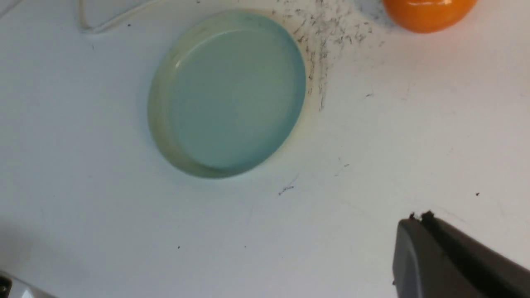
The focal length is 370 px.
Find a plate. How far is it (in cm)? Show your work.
Position in the image: (227, 93)
Opposite edges: (183, 171), (270, 19)
Size in pixels = √((270 - 183)² + (171 - 19)²) = 175 px
Real size ≈ 18.7 cm
Depth = focal length · real size / size in pixels = 370 · 18.7 / 175 = 39.5 cm
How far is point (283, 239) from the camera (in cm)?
36.1
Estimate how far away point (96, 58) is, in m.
0.503
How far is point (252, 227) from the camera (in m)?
0.374
